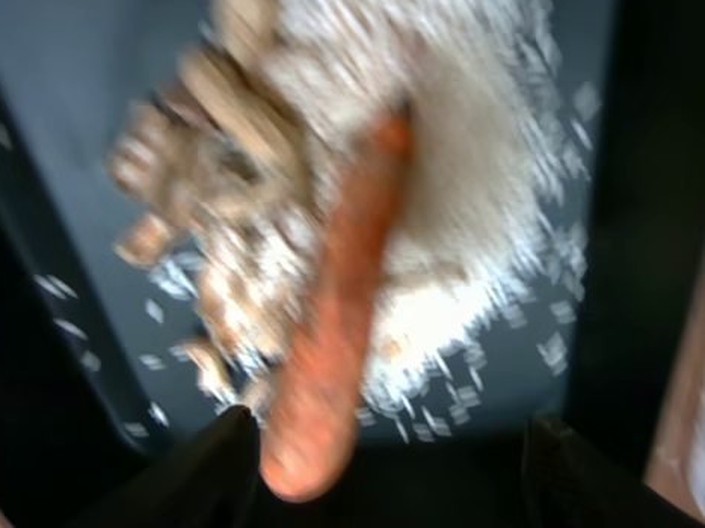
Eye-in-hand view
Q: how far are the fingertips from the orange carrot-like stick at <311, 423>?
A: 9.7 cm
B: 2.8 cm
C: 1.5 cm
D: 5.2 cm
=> D
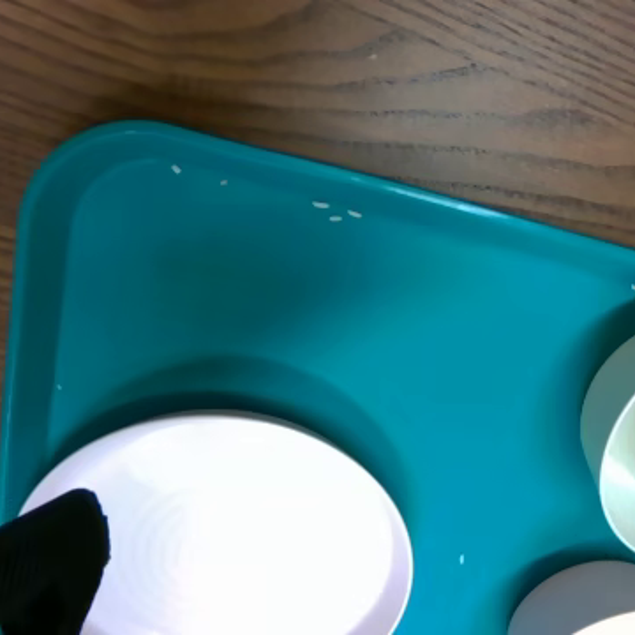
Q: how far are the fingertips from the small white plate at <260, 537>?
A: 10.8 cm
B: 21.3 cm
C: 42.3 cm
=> B
